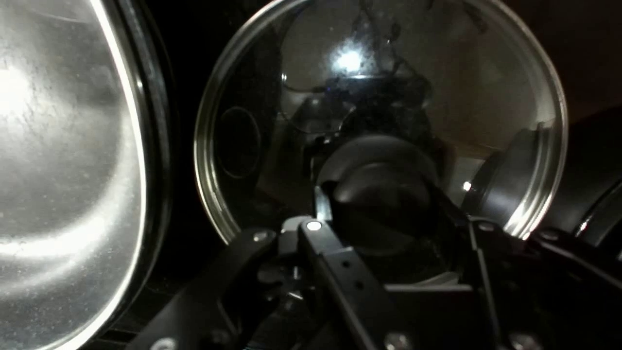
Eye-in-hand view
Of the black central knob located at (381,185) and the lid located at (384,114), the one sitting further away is the lid.
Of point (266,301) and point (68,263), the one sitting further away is point (68,263).
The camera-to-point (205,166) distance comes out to 204 millimeters.
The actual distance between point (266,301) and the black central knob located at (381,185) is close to 67 millimeters.
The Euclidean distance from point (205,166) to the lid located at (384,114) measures 104 millimeters.
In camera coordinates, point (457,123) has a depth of 191 millimeters.
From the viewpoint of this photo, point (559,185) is 203 millimeters away.
